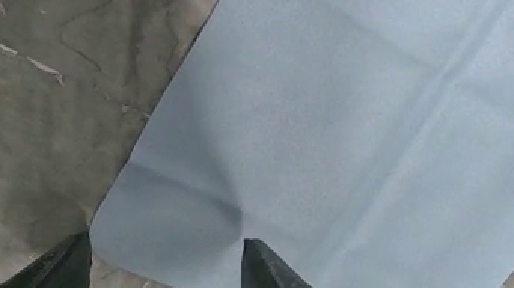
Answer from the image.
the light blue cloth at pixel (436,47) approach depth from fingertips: 4 cm.
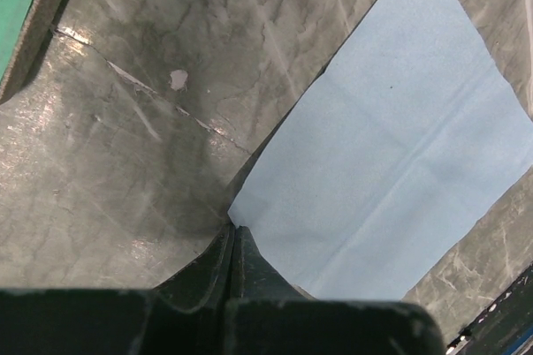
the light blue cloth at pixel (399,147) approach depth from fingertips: 4 cm.
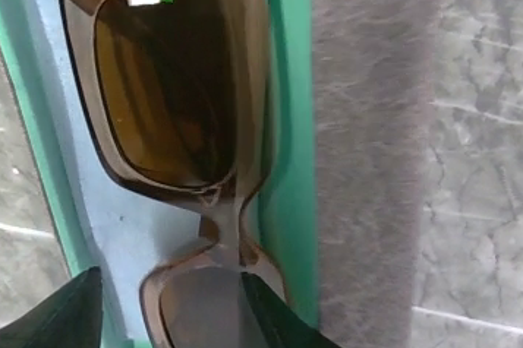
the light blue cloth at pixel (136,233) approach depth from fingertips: 3 cm.
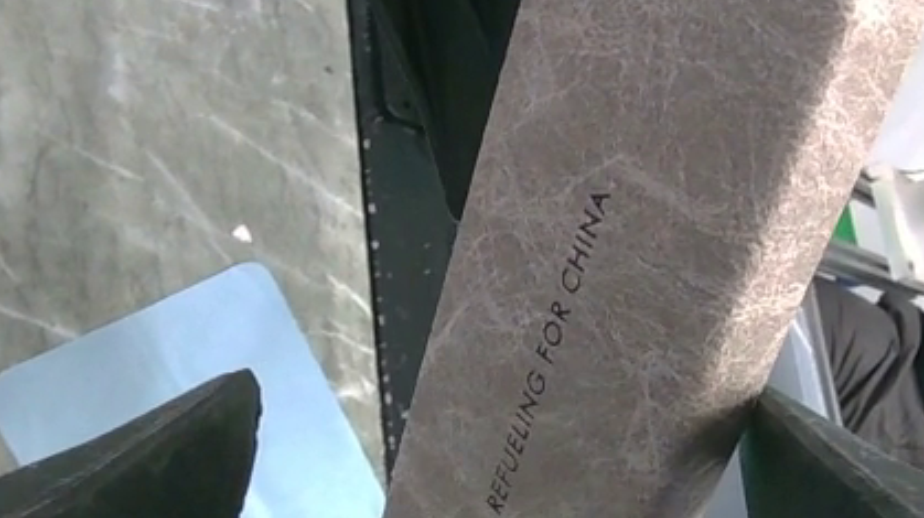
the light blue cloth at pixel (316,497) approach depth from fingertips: 10 cm.
